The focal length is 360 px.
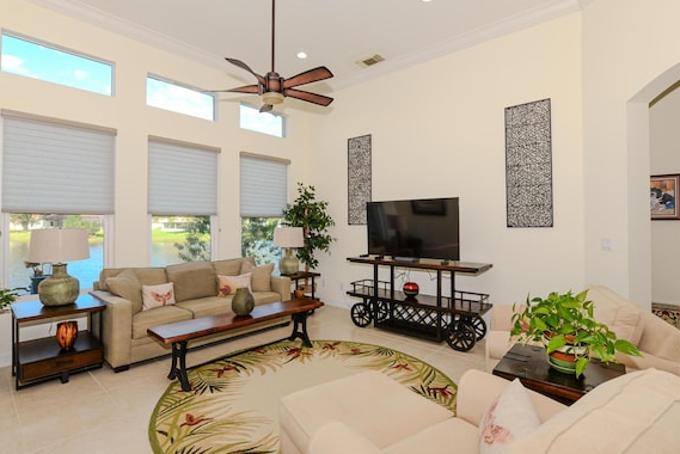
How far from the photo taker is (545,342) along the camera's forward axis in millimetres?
2258

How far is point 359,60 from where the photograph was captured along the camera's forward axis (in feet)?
17.2

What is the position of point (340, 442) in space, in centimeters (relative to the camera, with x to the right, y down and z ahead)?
(0, 79, 133)

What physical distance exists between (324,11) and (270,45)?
43.5 inches

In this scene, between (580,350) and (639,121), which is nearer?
(580,350)

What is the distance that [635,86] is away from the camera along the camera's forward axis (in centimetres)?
324

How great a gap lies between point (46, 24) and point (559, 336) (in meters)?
5.49

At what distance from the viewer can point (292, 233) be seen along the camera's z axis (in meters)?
5.56

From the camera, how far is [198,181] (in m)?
5.17

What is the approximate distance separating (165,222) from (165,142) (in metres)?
1.10

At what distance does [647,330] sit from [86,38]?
241 inches

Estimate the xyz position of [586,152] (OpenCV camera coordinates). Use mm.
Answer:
(2619, -799, 3849)

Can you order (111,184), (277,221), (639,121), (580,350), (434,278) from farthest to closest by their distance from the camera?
(277,221)
(434,278)
(111,184)
(639,121)
(580,350)

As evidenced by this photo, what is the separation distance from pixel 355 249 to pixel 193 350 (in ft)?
9.48

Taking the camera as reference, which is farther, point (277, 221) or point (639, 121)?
point (277, 221)

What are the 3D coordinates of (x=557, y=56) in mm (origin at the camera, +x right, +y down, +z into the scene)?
(2452, -1927, 4050)

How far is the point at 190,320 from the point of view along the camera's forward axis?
3.53 meters

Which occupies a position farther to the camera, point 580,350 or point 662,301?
point 662,301

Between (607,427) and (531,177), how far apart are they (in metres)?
3.86

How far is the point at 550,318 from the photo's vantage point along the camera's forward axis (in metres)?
1.98

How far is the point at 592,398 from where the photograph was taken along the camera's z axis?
3.44ft

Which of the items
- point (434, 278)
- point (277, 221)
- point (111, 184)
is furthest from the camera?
point (277, 221)

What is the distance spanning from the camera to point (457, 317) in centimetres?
436
